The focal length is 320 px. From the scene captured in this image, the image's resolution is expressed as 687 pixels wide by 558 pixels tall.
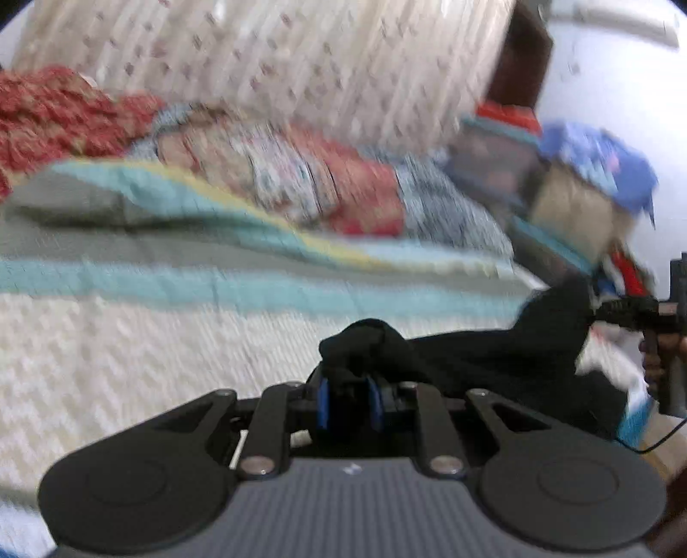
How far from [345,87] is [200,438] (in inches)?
54.91

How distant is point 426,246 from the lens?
82.3 centimetres

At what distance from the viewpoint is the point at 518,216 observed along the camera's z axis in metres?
1.134

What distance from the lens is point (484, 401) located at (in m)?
0.086

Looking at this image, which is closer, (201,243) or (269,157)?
(201,243)

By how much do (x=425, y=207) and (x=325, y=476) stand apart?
864 mm

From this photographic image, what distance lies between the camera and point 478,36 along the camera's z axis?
1175 mm

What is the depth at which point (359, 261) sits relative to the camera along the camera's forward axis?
620mm

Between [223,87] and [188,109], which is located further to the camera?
[223,87]

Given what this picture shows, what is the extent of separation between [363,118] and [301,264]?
1.029m

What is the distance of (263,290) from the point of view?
17.35 inches

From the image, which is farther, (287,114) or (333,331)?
(287,114)

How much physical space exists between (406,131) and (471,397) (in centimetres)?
155.4

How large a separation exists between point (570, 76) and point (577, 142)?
1.231 meters

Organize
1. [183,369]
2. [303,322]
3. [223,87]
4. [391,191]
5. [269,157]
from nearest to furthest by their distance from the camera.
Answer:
[183,369] → [303,322] → [269,157] → [391,191] → [223,87]

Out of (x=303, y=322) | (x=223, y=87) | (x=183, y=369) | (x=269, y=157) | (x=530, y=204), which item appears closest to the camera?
(x=183, y=369)

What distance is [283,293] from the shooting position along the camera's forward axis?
0.451 metres

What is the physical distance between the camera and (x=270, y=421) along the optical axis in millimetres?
77

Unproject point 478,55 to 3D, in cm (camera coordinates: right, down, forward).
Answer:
(67.3, -127.8, 125.2)

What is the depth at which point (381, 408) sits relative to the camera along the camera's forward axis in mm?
98

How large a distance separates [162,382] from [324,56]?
1.279 m

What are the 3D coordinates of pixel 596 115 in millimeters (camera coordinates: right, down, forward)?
(1491, -1095, 1287)

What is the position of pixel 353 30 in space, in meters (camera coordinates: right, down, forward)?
(0.006, -1.077, 0.976)
